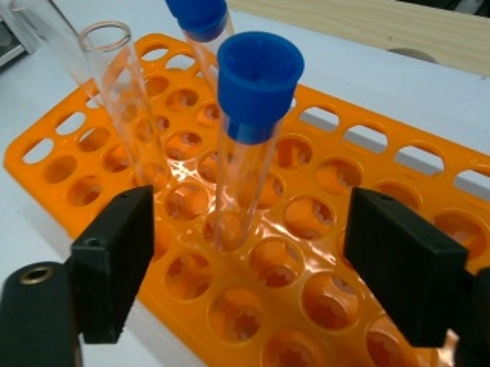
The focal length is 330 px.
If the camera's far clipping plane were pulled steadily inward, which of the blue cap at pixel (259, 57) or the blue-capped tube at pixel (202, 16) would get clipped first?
The blue-capped tube.
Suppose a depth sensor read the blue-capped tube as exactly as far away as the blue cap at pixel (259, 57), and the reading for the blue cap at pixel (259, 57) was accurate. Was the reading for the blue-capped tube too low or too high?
Too low.
